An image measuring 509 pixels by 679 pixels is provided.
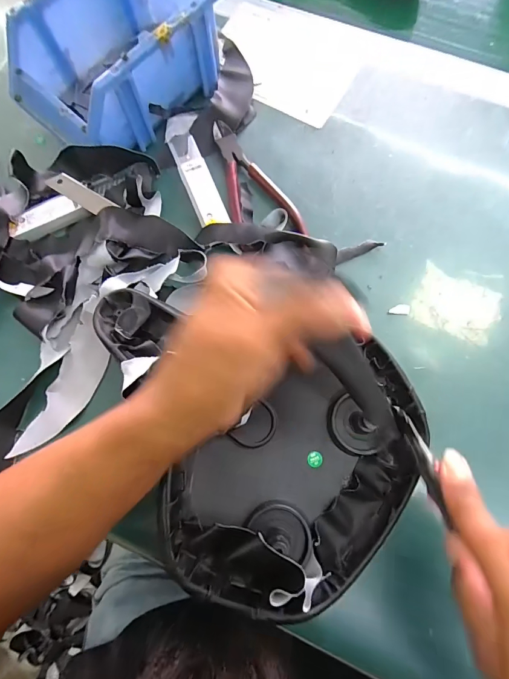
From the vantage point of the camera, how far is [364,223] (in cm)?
33.0

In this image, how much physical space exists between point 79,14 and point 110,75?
0.405 ft

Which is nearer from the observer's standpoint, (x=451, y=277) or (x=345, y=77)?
(x=451, y=277)

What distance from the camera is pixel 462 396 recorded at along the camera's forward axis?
29.1cm

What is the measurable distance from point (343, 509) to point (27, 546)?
0.181 metres

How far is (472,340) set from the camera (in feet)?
0.979

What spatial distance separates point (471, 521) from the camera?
18.4 cm

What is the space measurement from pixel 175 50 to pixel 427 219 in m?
0.267

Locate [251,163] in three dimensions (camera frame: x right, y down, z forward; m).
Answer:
(-0.003, -0.164, 0.337)

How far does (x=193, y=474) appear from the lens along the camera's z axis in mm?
227

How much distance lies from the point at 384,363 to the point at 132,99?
0.296 meters

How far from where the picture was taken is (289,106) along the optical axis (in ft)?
1.185

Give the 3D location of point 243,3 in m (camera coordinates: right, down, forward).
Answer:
(-0.012, -0.371, 0.400)

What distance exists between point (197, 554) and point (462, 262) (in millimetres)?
307

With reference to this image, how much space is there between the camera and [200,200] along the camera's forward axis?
0.320 meters

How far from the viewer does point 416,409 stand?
0.233 meters

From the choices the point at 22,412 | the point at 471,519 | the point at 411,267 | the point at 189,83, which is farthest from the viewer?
the point at 189,83

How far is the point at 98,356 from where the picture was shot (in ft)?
0.978

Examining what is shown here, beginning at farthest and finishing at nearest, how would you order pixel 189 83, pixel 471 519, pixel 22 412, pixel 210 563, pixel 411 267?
pixel 189 83, pixel 411 267, pixel 22 412, pixel 210 563, pixel 471 519

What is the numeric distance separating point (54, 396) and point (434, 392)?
30.8 cm

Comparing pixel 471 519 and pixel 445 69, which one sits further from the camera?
pixel 445 69

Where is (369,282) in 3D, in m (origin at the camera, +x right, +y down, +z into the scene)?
(0.100, -0.049, 0.313)

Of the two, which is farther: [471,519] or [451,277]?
[451,277]
